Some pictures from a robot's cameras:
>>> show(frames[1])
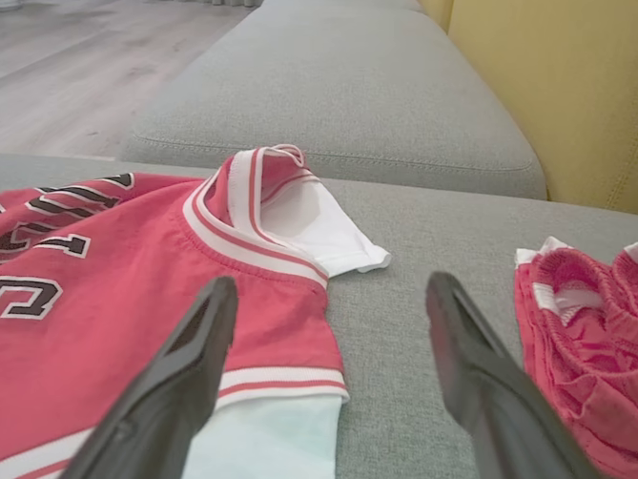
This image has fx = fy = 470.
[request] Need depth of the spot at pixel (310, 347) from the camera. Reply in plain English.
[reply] From the lens, the spot at pixel (310, 347) is about 22.5 cm away.
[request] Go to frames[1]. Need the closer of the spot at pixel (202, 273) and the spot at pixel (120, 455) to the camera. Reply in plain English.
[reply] Of the two, the spot at pixel (202, 273) and the spot at pixel (120, 455), the one nearest the camera is the spot at pixel (120, 455).
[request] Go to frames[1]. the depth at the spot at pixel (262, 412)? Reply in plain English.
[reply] The scene depth at the spot at pixel (262, 412) is 19.4 cm.
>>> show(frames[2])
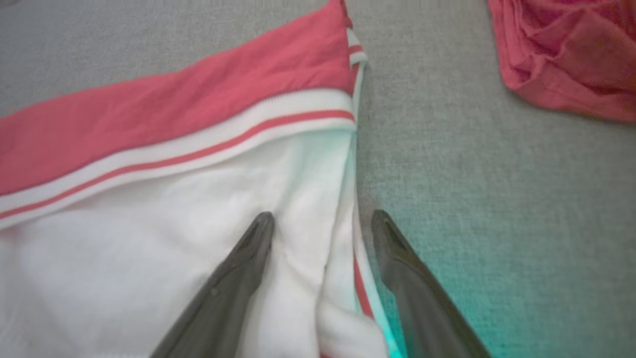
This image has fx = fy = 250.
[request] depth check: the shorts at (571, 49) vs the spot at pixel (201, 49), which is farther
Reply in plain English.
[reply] Out of the shorts at (571, 49) and the spot at pixel (201, 49), the one further from the camera is the spot at pixel (201, 49).
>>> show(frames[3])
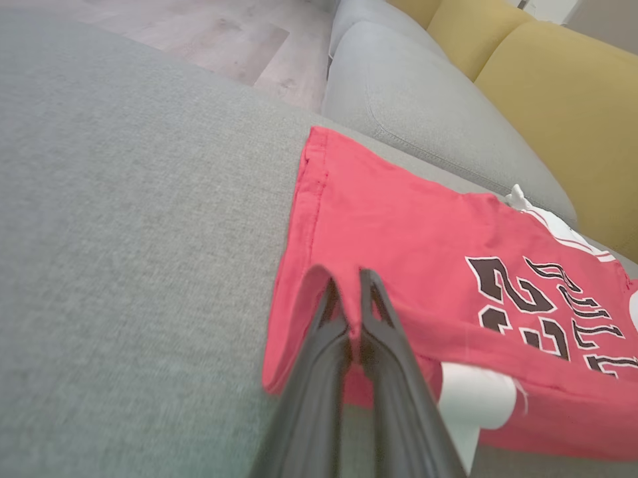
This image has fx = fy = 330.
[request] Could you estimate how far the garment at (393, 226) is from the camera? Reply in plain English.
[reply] The garment at (393, 226) sits 24.6 cm from the camera.
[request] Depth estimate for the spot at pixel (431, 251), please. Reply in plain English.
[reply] As far as I can tell, the spot at pixel (431, 251) is 23.9 cm from the camera.
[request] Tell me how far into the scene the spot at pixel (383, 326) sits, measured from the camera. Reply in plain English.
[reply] From the lens, the spot at pixel (383, 326) is about 7.7 cm away.
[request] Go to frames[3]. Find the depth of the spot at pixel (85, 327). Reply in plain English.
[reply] In camera coordinates, the spot at pixel (85, 327) has a depth of 13.3 cm.
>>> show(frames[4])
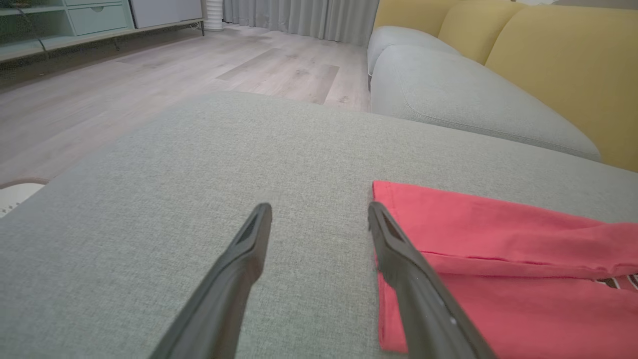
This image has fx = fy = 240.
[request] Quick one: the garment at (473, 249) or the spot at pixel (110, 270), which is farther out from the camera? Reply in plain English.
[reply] Between the spot at pixel (110, 270) and the garment at (473, 249), the more distant from the lens is the garment at (473, 249).
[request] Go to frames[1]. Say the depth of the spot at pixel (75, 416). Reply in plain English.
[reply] The distance between the lens and the spot at pixel (75, 416) is 18.6 cm.
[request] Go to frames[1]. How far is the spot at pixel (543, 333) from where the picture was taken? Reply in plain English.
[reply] Measured from the camera, the spot at pixel (543, 333) is 24.6 cm away.
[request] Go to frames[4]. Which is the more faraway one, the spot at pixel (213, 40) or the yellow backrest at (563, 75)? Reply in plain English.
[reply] Comparing how far the spot at pixel (213, 40) and the yellow backrest at (563, 75) are from the camera, the farther is the spot at pixel (213, 40).
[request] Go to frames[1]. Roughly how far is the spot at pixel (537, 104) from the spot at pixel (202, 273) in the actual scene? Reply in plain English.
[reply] From the spot at pixel (537, 104) to the spot at pixel (202, 273) it is 61.8 cm.
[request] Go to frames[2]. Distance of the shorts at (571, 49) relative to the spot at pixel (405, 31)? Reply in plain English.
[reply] The Euclidean distance from the spot at pixel (405, 31) to the shorts at (571, 49) measures 7.6 cm.
